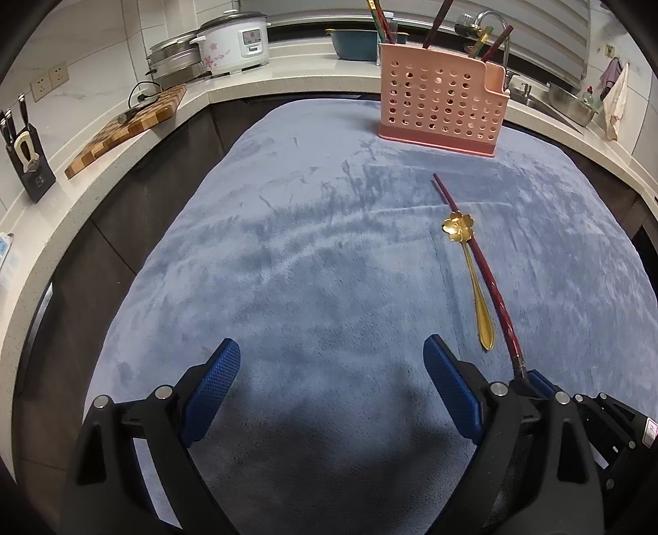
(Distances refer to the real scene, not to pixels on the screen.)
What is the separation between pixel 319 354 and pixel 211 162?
0.642 m

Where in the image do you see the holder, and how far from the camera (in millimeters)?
(442, 106), 258 millimeters

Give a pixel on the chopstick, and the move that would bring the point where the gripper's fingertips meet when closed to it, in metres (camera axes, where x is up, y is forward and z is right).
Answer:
(481, 267), offset (0.034, 0.047, 0.122)

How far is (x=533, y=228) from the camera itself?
0.659 feet

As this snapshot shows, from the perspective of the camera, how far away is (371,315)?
160mm

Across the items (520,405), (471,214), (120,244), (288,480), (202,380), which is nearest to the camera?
(520,405)

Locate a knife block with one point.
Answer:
(40, 181)

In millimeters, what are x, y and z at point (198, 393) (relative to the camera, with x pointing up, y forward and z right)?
(-45, 73, -46)

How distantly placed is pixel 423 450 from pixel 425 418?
0.020 metres

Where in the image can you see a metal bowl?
[572,102]

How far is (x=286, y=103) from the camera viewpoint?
1.633 ft

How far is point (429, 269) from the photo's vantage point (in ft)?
0.591

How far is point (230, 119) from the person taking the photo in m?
0.548

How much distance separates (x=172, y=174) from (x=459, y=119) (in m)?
0.554

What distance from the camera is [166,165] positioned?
16.86 inches

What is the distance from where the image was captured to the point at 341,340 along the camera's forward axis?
15.0cm

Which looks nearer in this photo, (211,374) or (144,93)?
(211,374)

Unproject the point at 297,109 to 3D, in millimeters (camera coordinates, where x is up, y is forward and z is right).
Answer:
(314, 431, -63)

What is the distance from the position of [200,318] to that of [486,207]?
10.94 inches

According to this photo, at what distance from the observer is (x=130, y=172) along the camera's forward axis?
331 mm

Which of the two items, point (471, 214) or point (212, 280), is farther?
point (471, 214)

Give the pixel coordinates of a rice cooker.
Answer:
(234, 41)

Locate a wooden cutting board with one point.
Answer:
(127,126)
